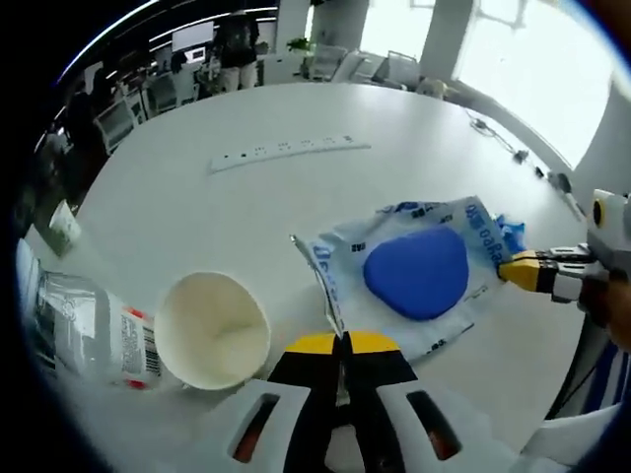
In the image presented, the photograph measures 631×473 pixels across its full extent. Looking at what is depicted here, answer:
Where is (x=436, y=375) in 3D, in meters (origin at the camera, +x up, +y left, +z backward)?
(-0.125, -0.094, -0.152)

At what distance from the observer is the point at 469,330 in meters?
0.181

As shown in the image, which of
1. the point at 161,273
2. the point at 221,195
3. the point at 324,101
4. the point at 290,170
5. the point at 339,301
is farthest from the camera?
the point at 324,101

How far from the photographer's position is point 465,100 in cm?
153.2

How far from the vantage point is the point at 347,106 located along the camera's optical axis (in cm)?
50.4

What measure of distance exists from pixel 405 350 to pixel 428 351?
2.3 cm

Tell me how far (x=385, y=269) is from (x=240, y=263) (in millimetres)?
144

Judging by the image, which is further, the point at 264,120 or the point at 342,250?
the point at 264,120

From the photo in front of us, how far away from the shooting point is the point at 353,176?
0.989ft

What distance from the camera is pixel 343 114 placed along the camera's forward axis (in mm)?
458

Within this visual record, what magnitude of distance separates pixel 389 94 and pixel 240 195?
814 mm

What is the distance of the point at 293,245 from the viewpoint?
8.61 inches

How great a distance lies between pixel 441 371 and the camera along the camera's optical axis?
0.507ft

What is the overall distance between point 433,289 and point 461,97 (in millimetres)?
2421

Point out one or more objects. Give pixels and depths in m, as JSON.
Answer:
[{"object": "worktop", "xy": [246, 208], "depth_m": 0.242}, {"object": "paper cup", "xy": [212, 330], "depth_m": 0.134}]

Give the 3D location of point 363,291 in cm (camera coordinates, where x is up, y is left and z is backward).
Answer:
(-3.3, -1.9, -14.1)

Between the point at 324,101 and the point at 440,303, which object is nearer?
the point at 440,303

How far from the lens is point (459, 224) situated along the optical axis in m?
0.188
